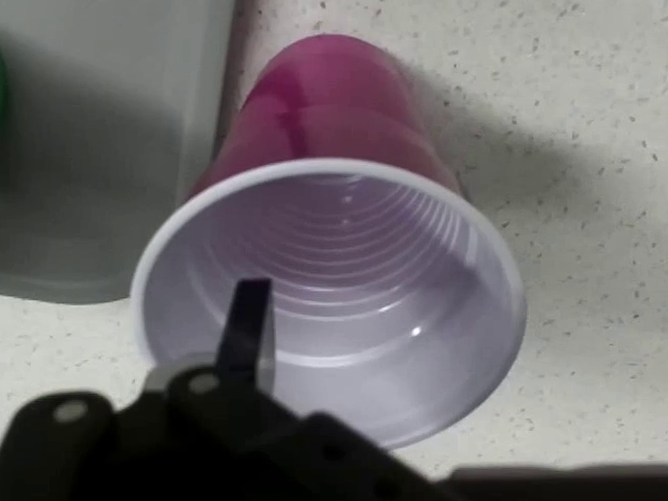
<question>distance camera the spot at pixel [137, 231]
(in inches)</question>
<answer>11.9</answer>
<question>distance camera the spot at pixel [663, 412]
(in inches)</question>
<answer>14.7</answer>
<question>distance camera the spot at pixel [415, 274]
(in inches)</question>
<answer>8.7</answer>
<question>distance camera the spot at pixel [171, 327]
(in inches)</question>
<answer>7.2</answer>
<question>distance camera the spot at pixel [60, 284]
(in inches)</question>
<answer>11.9</answer>
<question>distance camera the spot at pixel [548, 7]
(in inches)</question>
<answer>9.9</answer>
